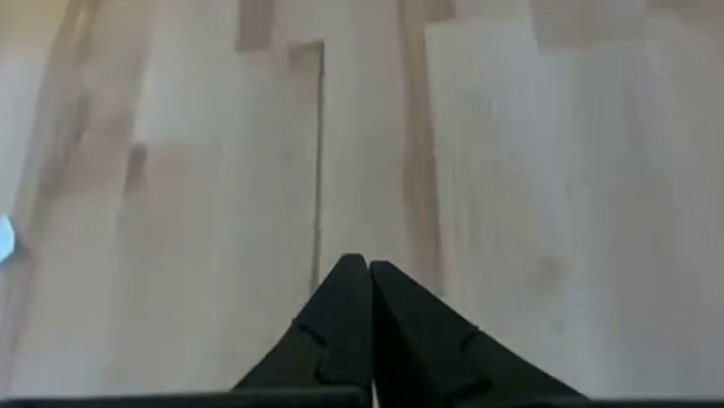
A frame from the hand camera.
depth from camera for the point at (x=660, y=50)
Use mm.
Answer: about 211mm
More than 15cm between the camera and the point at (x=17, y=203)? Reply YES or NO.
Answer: YES
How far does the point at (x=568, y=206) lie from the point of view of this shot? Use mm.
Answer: about 193mm
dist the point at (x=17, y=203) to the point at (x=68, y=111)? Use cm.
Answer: about 4.9cm
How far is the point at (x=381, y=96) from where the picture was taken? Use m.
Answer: about 0.224m
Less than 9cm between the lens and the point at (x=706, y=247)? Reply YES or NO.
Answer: NO
